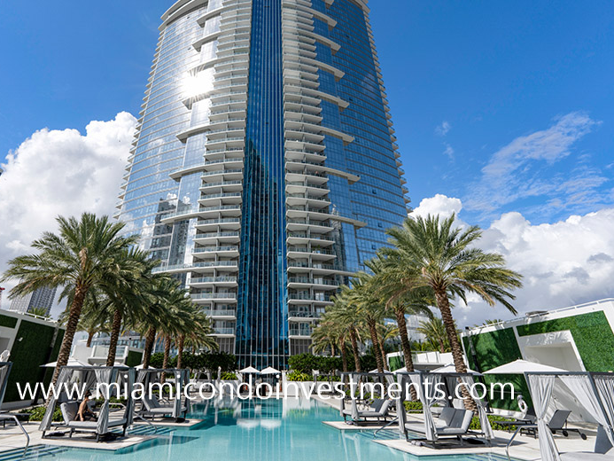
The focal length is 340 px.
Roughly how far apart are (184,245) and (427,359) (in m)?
43.2

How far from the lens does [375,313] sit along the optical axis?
93.7ft

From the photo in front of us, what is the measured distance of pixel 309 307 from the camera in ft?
190

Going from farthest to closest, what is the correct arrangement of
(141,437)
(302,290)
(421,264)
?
1. (302,290)
2. (421,264)
3. (141,437)

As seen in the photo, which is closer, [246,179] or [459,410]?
[459,410]

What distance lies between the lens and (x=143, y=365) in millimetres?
21517

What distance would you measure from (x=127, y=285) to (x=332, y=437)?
13115 mm

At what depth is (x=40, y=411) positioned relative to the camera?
15035 millimetres

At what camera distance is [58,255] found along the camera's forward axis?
53.1 ft

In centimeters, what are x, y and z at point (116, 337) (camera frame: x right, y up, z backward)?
(-1320, -736, -2194)

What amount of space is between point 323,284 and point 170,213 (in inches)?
1306

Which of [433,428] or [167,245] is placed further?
[167,245]

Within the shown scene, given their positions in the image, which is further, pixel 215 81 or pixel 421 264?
pixel 215 81

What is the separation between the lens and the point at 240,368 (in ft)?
169

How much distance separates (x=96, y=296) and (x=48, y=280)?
4.80 meters

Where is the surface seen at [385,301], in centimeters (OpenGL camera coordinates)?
(506, -470, -2325)

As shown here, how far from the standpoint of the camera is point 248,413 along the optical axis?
76.6 ft

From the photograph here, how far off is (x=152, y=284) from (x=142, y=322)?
13.9ft

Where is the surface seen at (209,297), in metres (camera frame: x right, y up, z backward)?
(-16.68, -11.26, -55.70)

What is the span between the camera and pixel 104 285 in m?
17.9

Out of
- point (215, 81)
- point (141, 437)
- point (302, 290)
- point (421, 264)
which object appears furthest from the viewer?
point (215, 81)

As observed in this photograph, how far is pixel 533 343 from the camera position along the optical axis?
22.1 meters

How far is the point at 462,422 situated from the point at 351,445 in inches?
172
